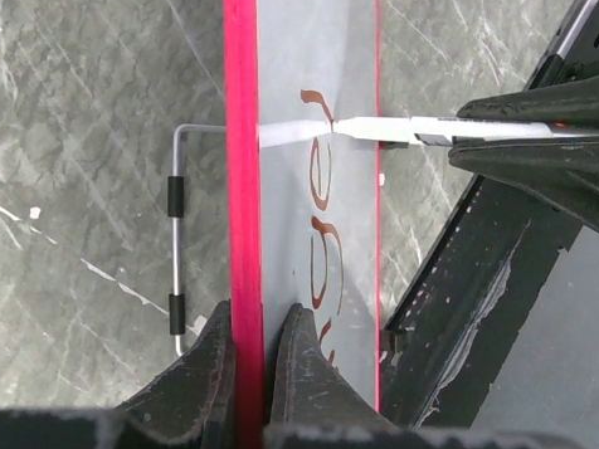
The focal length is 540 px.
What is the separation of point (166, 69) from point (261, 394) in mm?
287

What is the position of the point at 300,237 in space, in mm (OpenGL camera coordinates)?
(0, -4, -158)

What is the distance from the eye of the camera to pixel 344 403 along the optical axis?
0.08m

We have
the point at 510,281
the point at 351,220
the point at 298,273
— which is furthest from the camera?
the point at 510,281

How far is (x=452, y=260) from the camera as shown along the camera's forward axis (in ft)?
1.49

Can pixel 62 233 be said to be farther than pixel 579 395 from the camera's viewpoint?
No

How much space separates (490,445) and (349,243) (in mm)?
206

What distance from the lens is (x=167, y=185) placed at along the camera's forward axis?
0.35 meters

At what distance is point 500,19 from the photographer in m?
0.47

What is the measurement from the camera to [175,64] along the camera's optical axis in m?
0.35

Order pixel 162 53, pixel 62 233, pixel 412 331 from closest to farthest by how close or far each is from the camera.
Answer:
pixel 62 233 → pixel 162 53 → pixel 412 331

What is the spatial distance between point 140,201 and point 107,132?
4.6cm

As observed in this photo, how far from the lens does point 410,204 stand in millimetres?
436

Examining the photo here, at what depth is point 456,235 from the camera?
454mm

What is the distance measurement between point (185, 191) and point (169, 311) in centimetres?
7.9

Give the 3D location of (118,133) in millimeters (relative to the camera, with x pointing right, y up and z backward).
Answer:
(-112, 56, -337)

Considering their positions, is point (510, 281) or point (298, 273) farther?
point (510, 281)

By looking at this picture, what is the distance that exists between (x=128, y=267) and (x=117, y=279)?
0.41 inches

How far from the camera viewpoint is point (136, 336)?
34.4 cm

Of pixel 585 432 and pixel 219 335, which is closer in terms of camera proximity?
pixel 219 335

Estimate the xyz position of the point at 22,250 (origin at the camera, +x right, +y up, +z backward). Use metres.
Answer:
(-0.163, -0.016, -0.315)

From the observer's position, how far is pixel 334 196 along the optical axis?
0.681 feet

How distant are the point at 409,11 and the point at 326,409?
0.41 meters
